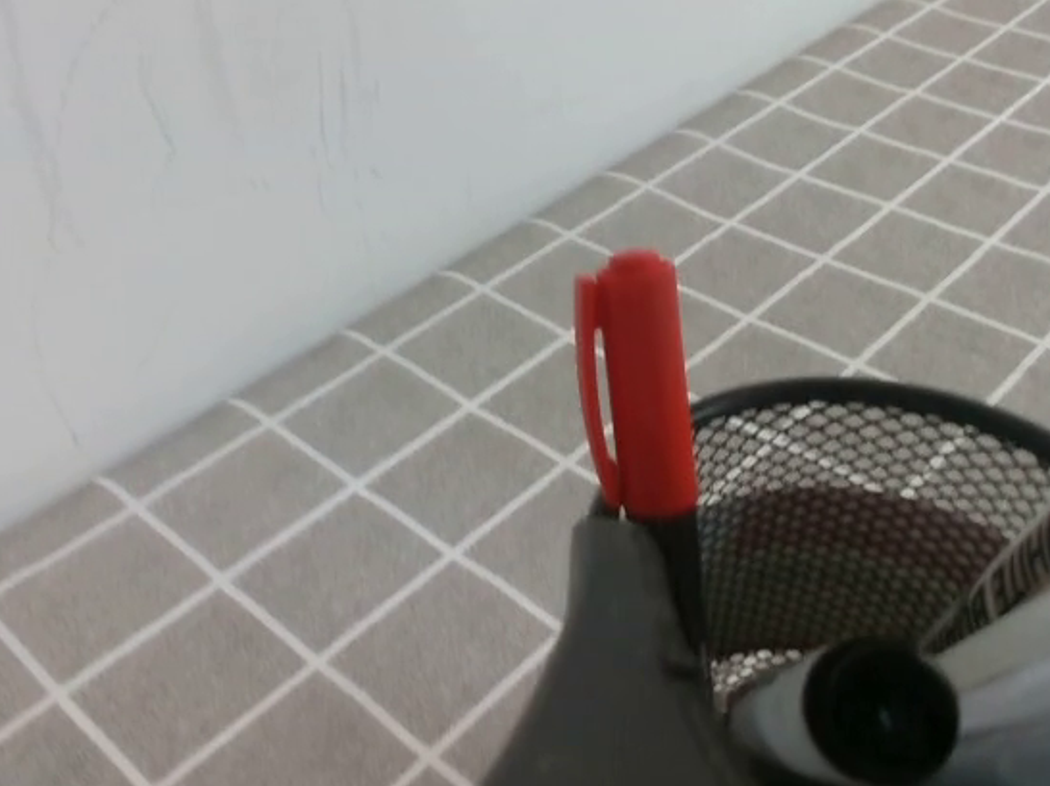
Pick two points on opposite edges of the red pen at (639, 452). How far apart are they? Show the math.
Physical span ~ 1.5 cm
Edge pixels: (594, 458), (691, 447)
Span in the image = sqrt((691 - 594)**2 + (458 - 447)**2) = 98 px
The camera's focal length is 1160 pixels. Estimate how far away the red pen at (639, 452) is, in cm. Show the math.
Depth = focal length * physical span / span in the image = 1160 * 1.5 / 98 = 17.8 cm
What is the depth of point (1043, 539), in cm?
18.1
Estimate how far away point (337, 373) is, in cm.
38.4
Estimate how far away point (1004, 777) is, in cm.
15.5
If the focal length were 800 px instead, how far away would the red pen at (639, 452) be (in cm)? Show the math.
Depth = focal length * physical span / span in the image = 800 * 1.5 / 98 = 12.2 cm
